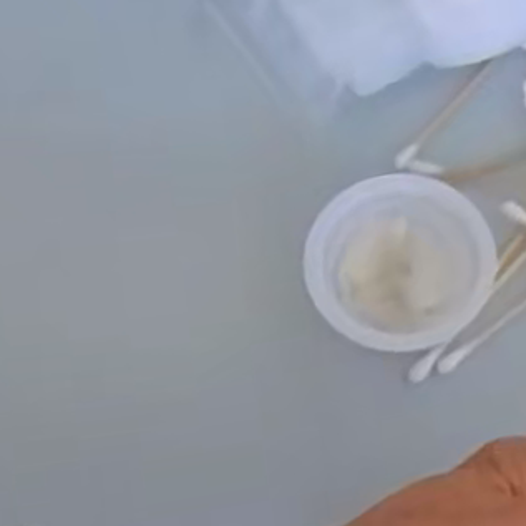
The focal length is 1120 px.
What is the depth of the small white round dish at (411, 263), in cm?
33.6
